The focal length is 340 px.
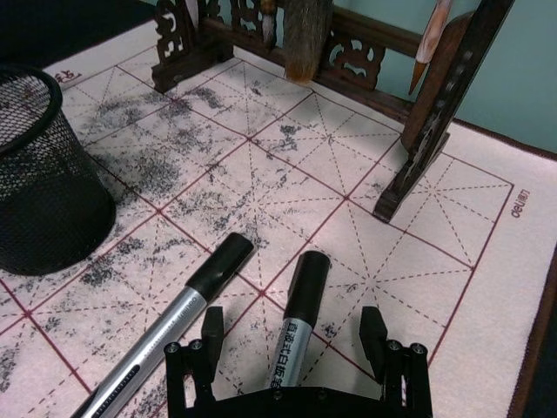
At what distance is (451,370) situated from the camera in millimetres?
188

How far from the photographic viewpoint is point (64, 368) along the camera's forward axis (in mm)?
186

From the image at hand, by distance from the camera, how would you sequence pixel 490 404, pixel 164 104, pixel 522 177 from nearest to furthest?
pixel 490 404
pixel 522 177
pixel 164 104

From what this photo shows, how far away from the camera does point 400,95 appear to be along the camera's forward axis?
1.136 feet

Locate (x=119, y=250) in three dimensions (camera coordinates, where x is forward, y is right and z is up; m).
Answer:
(0.232, -0.107, -0.028)

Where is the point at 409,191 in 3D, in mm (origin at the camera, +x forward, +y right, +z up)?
(253, 99, 13)

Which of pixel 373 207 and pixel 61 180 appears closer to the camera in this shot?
pixel 61 180

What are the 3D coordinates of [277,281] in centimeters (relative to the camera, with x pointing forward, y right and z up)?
(22.2, 0.1, -4.7)

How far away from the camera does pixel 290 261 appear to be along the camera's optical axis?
0.757ft

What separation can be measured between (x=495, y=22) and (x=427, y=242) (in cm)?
13.7

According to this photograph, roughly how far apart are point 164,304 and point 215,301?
31mm

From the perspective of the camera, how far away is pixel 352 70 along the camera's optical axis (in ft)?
0.842

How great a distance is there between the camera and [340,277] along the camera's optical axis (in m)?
0.224

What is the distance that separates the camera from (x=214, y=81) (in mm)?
362

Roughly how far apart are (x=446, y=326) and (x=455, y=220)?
8.4cm

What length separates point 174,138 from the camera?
0.302 m

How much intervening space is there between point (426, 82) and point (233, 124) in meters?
0.170

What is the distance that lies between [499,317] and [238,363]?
0.160 m

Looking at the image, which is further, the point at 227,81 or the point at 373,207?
the point at 227,81

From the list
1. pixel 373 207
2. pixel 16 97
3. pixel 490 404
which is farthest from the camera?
pixel 373 207

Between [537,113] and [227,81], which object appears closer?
[537,113]

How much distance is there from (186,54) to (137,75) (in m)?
0.064

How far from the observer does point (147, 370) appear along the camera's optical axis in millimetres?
179
